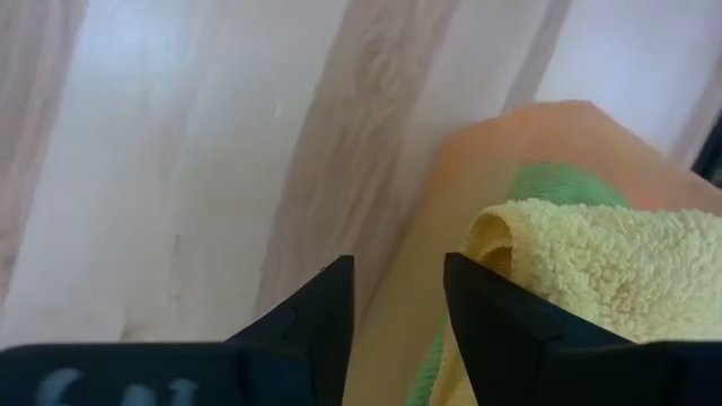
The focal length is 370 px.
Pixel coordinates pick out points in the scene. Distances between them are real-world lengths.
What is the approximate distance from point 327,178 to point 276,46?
0.060 meters

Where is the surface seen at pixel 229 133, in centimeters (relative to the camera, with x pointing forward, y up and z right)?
(15.5, 3.1, -5.7)

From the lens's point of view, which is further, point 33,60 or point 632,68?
point 632,68

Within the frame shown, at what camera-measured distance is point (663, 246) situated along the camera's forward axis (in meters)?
0.096

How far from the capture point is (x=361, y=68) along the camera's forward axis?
16.2 cm

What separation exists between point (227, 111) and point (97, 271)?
88 millimetres

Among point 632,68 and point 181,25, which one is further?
point 632,68

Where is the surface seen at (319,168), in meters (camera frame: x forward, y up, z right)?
(0.168, 0.018, -0.020)

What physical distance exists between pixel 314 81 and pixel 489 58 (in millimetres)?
86

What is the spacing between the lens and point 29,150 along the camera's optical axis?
13.8 cm

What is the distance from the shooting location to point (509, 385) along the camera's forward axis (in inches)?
2.70

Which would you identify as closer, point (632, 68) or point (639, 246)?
point (639, 246)

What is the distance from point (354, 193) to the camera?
0.175 m

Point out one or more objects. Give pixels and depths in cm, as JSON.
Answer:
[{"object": "yellow towel", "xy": [587, 265], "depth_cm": 8.8}]

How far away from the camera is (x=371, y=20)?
158 millimetres

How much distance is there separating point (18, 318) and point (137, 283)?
0.046 metres

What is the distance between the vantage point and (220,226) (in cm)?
16.3

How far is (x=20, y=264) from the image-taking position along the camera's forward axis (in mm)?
146
